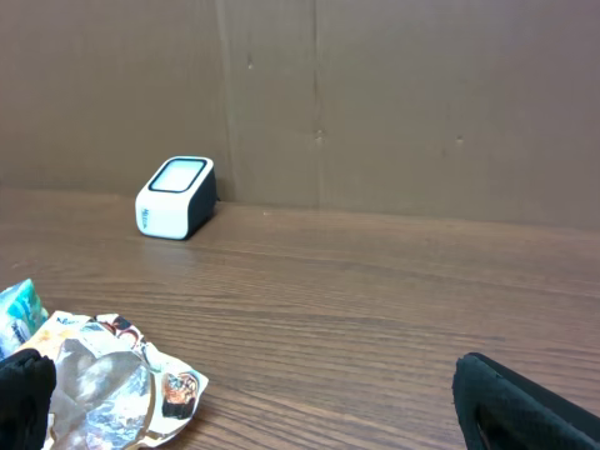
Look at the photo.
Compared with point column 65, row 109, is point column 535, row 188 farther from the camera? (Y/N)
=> N
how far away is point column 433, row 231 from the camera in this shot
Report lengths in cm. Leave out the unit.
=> 57.1
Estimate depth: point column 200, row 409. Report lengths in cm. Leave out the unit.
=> 30.9
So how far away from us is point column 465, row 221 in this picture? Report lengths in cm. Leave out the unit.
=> 59.1
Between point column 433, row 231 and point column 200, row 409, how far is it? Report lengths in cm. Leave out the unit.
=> 39.1
